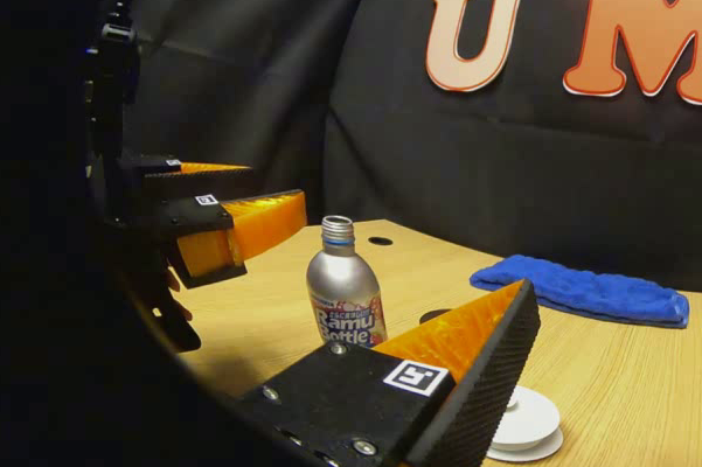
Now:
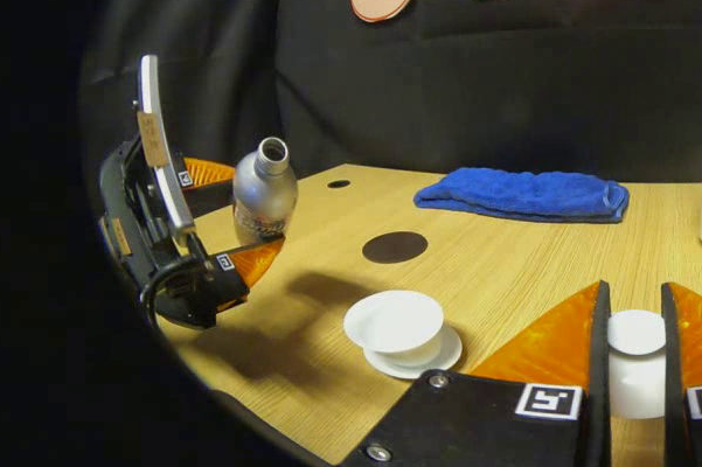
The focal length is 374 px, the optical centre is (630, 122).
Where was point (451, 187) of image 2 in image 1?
[512, 274]
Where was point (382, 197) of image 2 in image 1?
[430, 267]
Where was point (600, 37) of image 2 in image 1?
[688, 153]
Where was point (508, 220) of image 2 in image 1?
[574, 315]
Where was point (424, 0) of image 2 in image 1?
[508, 82]
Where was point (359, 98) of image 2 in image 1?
[416, 160]
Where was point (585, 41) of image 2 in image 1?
[672, 154]
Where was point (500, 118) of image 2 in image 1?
[569, 214]
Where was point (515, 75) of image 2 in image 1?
[594, 175]
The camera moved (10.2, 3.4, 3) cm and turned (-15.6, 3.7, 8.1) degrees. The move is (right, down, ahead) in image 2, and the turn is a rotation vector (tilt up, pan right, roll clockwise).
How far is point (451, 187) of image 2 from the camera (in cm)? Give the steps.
In image 1: (512, 274)
Lens distortion: too large to triangulate
Depth ≈ 58.1 cm
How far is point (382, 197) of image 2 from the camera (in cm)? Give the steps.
In image 1: (430, 267)
Lens distortion: too large to triangulate
Depth ≈ 58.7 cm
